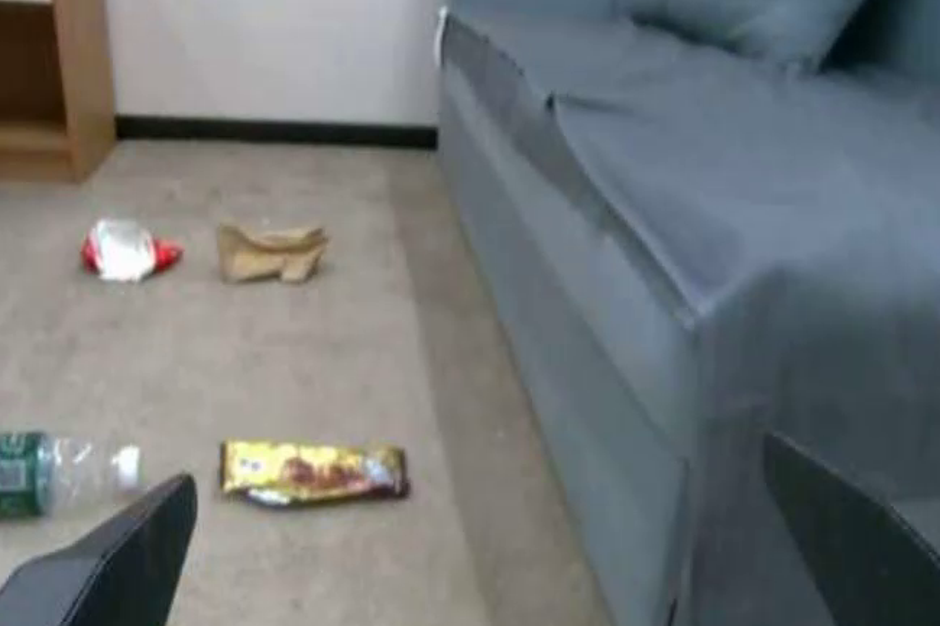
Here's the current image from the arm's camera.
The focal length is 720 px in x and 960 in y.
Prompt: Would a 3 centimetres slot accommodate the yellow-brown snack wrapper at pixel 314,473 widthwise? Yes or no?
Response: No.

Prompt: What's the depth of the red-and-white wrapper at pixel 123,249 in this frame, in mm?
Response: Somewhere near 1165 millimetres.

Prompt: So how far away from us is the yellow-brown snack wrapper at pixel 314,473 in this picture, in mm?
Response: Its depth is about 775 millimetres.

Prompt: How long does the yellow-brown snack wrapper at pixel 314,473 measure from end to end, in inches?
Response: About 7.9 inches, I think.

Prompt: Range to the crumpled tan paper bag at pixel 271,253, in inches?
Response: About 47.0 inches from the camera.

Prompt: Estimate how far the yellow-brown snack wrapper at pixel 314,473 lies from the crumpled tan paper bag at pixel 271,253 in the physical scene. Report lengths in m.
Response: roughly 0.504 metres

